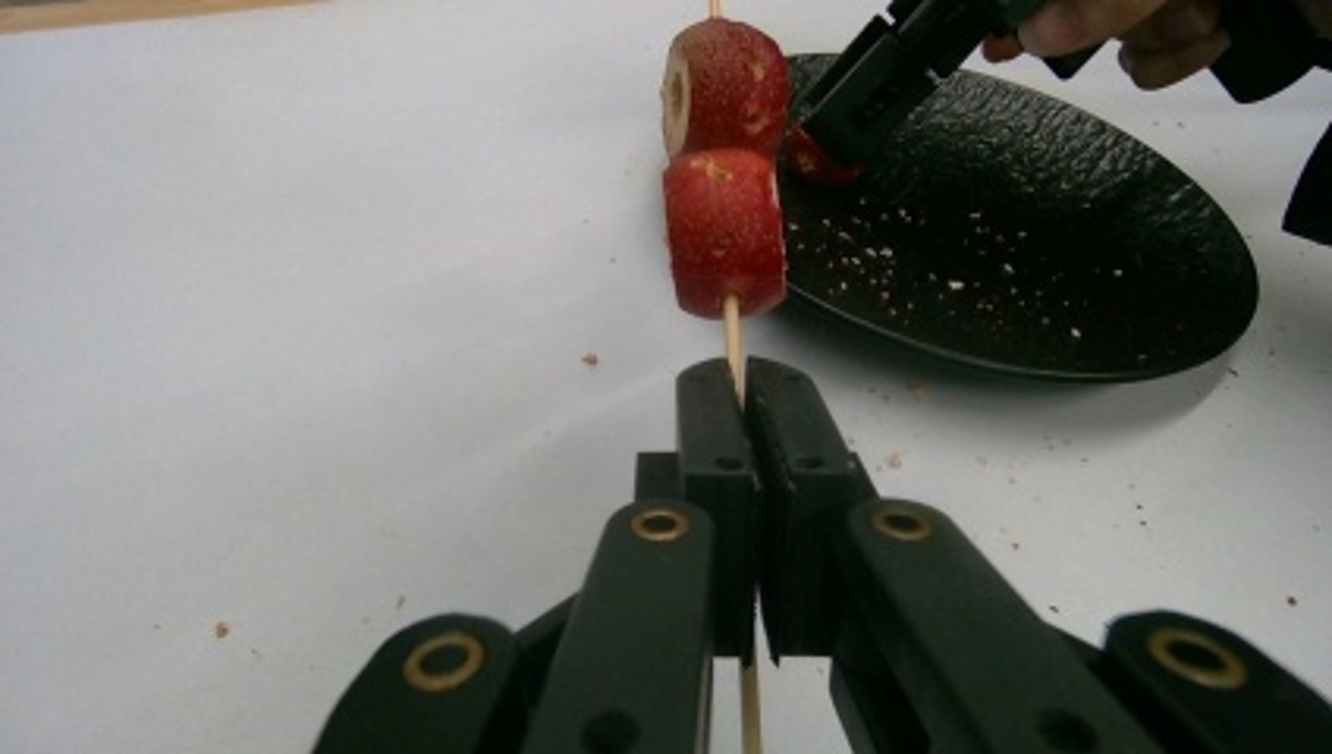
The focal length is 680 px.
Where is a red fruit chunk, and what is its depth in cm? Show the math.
Position in the image: (717, 180)
Opposite edges: (717, 149), (730, 293)
Span in pixels = sqrt((730 - 717)**2 + (293 - 149)**2) = 145 px
Real span ~ 2.2 cm
Distance = focal length * real span / span in pixels = 680 * 2.2 / 145 = 10.3 cm
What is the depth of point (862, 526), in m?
0.070
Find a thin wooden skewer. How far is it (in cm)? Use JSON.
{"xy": [733, 318], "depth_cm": 11.0}
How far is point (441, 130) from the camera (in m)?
0.279
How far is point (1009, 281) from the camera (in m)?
0.230
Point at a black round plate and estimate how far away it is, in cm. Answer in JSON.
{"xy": [1025, 246], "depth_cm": 24.7}
